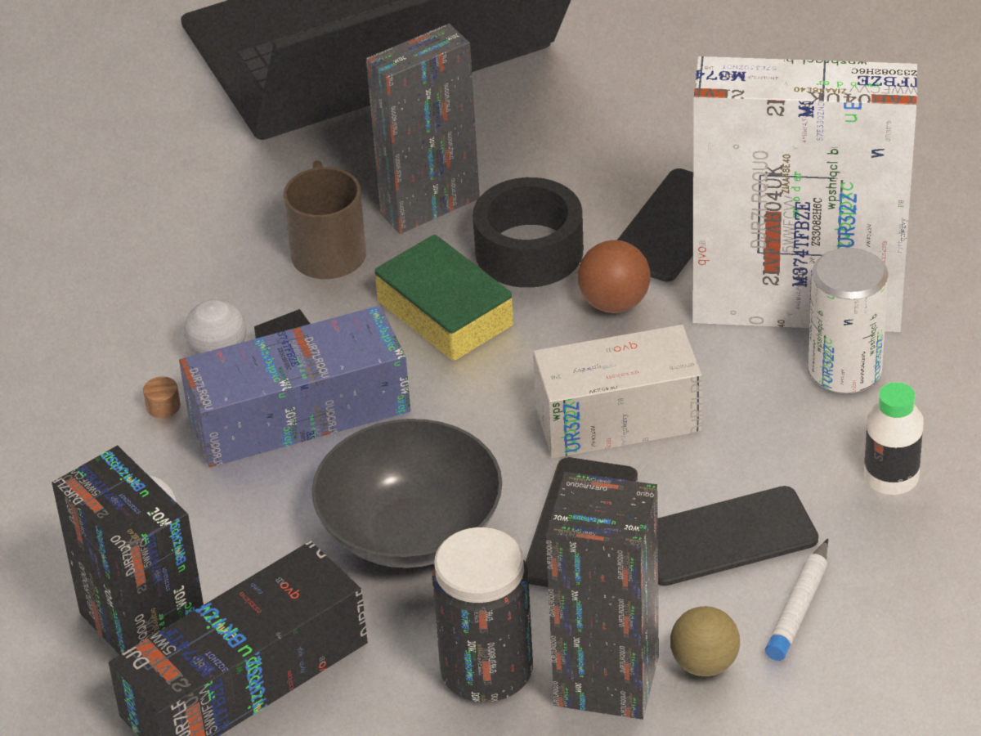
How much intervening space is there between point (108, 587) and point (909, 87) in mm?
796

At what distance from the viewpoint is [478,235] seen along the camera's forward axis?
272.1cm

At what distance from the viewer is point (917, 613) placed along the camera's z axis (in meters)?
2.418

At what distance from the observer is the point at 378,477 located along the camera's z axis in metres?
2.538

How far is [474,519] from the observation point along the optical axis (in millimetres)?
2496

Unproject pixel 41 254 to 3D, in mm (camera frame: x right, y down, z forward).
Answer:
(-429, -108, 2793)

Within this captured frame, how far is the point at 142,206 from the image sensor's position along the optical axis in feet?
9.309

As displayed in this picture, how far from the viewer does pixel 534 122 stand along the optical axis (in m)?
2.903

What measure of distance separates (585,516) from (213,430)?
0.448 m

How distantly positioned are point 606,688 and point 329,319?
0.469 m

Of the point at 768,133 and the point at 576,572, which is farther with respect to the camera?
the point at 768,133

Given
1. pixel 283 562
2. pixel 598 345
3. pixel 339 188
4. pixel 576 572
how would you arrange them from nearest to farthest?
pixel 576 572, pixel 283 562, pixel 598 345, pixel 339 188

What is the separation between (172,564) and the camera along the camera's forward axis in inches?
92.05

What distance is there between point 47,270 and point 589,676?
2.467 feet

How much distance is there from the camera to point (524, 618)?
2.324m

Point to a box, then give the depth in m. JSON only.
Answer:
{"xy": [126, 549], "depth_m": 2.292}

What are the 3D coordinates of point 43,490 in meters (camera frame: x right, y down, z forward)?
(-0.392, 0.107, 2.567)

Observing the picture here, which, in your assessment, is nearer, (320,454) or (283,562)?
(283,562)
